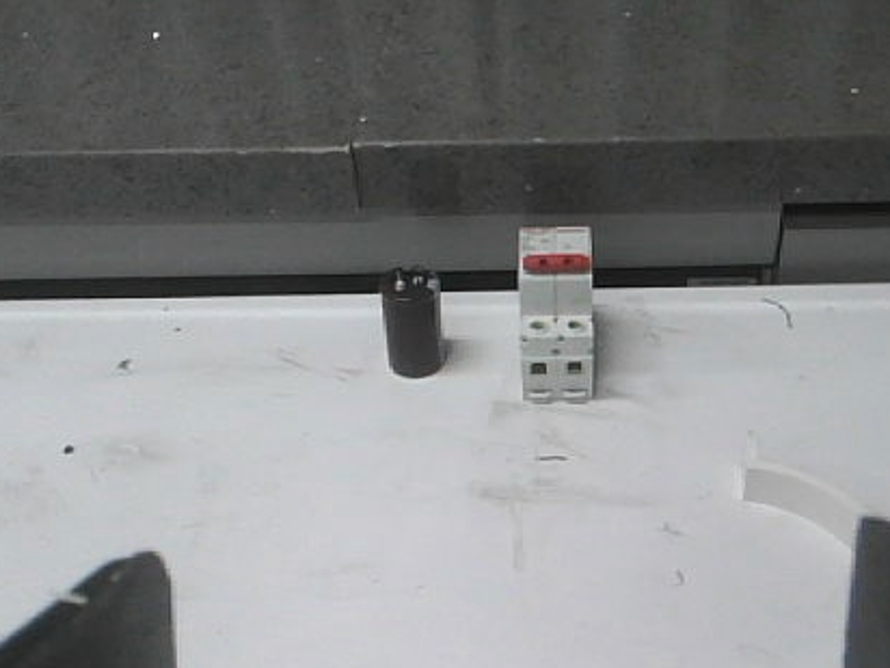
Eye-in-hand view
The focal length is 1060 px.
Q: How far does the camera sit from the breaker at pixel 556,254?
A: 50.2 cm
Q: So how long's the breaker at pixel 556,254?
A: 8.4 cm
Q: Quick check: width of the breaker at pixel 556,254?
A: 3.3 cm
